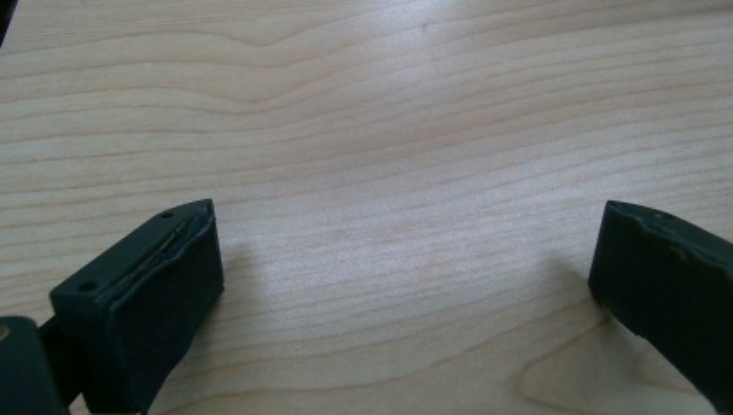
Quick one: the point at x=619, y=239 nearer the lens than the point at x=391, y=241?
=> yes
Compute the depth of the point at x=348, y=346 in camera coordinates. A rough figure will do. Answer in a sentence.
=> The distance between the lens and the point at x=348, y=346 is 9 cm.
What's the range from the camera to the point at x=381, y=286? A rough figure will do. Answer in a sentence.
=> Measured from the camera, the point at x=381, y=286 is 10 cm away.
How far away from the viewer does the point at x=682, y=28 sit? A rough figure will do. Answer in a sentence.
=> In camera coordinates, the point at x=682, y=28 has a depth of 13 cm.
